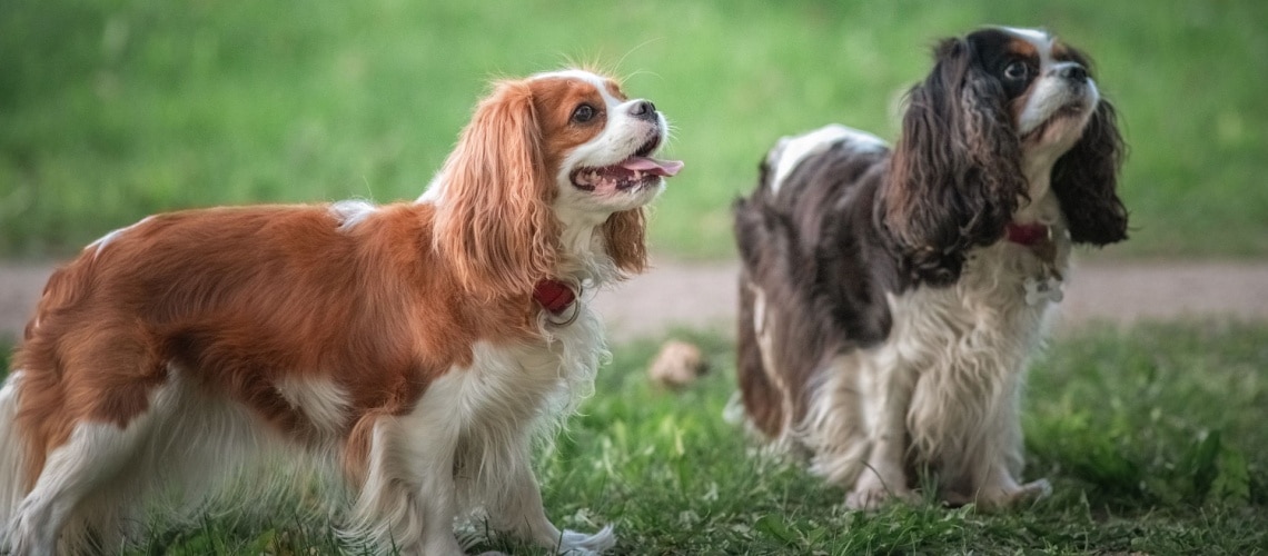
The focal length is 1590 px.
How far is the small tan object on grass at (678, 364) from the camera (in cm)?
763.7
